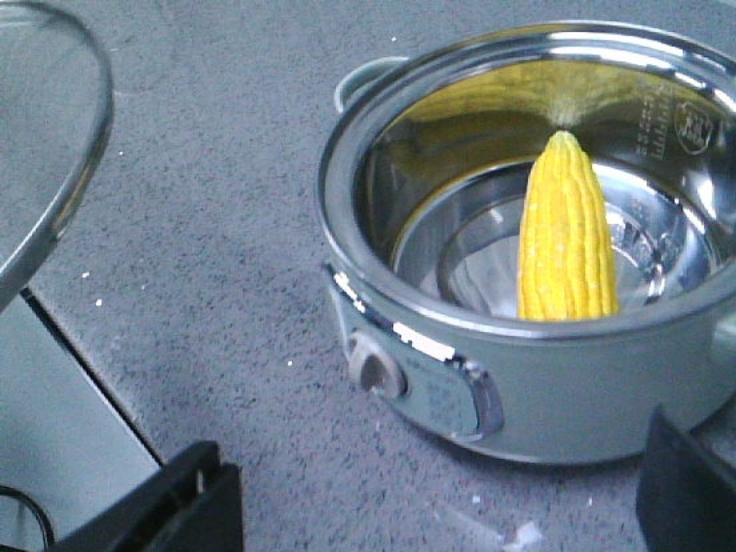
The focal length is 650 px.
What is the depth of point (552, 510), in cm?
35.0
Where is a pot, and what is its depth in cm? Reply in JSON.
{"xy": [700, 154], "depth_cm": 36.9}
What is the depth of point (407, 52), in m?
0.65
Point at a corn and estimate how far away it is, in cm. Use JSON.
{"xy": [567, 270], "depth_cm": 32.9}
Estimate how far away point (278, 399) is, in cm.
41.7
